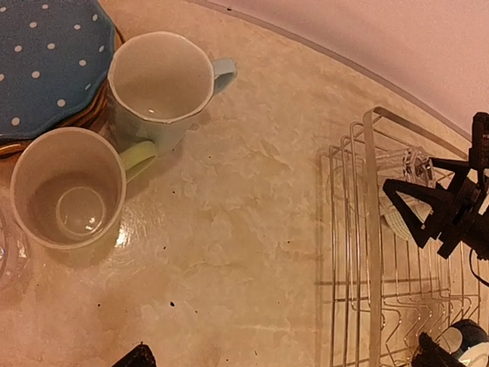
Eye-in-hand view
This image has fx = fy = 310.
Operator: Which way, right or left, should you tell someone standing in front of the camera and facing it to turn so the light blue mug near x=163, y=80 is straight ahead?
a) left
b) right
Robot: b
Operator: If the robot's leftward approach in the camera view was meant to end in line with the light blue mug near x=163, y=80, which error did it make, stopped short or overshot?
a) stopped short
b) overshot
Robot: a
